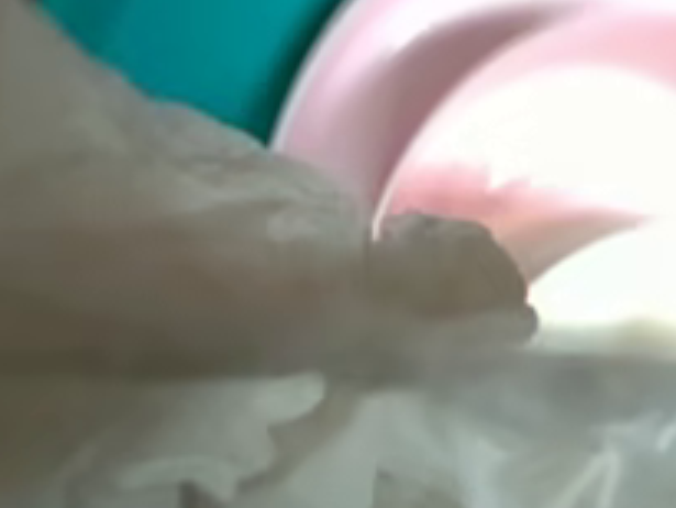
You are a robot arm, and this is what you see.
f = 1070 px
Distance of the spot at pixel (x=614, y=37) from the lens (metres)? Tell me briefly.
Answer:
The spot at pixel (x=614, y=37) sits 0.252 meters from the camera.
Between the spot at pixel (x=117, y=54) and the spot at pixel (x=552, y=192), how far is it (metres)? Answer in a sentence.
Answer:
Measured in 3D, the distance from the spot at pixel (x=552, y=192) to the spot at pixel (x=117, y=54) is 0.106 meters.
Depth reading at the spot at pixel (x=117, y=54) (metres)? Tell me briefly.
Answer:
The depth of the spot at pixel (x=117, y=54) is 0.238 meters.
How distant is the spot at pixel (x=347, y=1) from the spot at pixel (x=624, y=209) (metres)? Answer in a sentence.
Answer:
The real-world distance between the spot at pixel (x=624, y=209) and the spot at pixel (x=347, y=1) is approximately 0.083 meters.
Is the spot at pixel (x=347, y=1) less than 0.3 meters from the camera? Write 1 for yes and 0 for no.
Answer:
1
